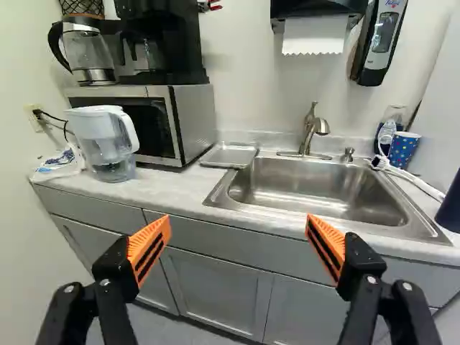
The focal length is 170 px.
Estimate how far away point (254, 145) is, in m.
0.96
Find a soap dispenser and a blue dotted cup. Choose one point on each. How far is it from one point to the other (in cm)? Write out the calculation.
Soap dispenser: pixel (379, 37), depth ≈ 58.5 cm
Blue dotted cup: pixel (403, 149), depth ≈ 65.1 cm
Difference in the image plane ≈ 41.2 cm
Depth difference = 65.1 - 58.5 = 6.6 cm
Straight-line distance = √(difference in the image plane² + depth difference²) = √(41.2² + 6.6²) = 41.7 cm
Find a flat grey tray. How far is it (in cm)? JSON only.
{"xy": [228, 154], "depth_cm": 83.2}
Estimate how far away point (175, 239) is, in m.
0.59
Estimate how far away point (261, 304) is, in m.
0.66
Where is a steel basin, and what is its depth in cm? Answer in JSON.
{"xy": [316, 187], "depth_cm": 83.0}
